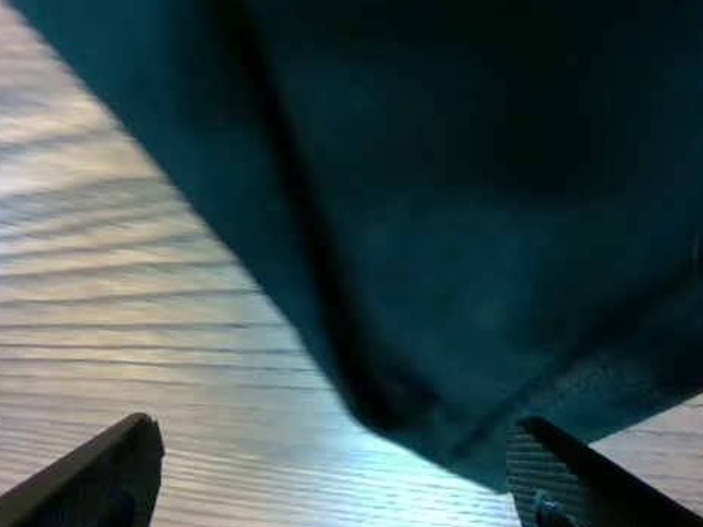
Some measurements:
Q: What is the depth value of the point at (488, 162)?
A: 8.8cm
Q: What is the depth value of the shirt at (488, 191)?
A: 9.1cm
Q: What is the depth value of the point at (191, 499)?
A: 18.2cm
Q: What is the depth value of the point at (469, 490)?
A: 14.9cm
Q: What is the depth value of the point at (643, 284)?
A: 9.4cm
Q: What is the depth value of the point at (476, 191)?
A: 9.2cm
Q: how far away is the point at (487, 74) from the camera in this shot
A: 8.1cm
Q: need distance the shirt at (488, 191) to the point at (191, 499)
A: 16.2cm
